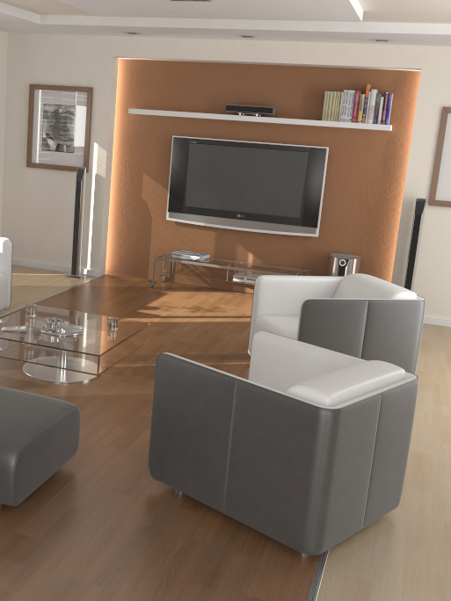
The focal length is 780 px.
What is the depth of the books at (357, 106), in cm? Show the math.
Edges: (360, 90), (355, 123)
Physical size ≈ 30.9 cm
Size in pixels = √((360 − 355)² + (123 − 90)²) = 33 px
Distance from the camera = focal length × physical size / size in pixels = 780 × 30.9 / 33 = 730.4 cm
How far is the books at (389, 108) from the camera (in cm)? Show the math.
Edges: (391, 92), (387, 124)
Physical size ≈ 30.3 cm
Size in pixels = √((391 − 387)² + (124 − 92)²) = 32 px
Distance from the camera = focal length × physical size / size in pixels = 780 × 30.3 / 32 = 738.6 cm
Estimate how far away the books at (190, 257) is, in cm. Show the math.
Edges: (172, 255), (209, 259)
Physical size ≈ 38.7 cm
Size in pixels = √((209 − 172)² + (259 − 255)²) = 37 px
Distance from the camera = focal length × physical size / size in pixels = 780 × 38.7 / 37 = 815.8 cm
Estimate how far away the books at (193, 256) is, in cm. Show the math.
Edges: (171, 253), (209, 258)
Physical size ≈ 39.7 cm
Size in pixels = √((209 − 171)² + (258 − 253)²) = 38 px
Distance from the camera = focal length × physical size / size in pixels = 780 × 39.7 / 38 = 814.9 cm
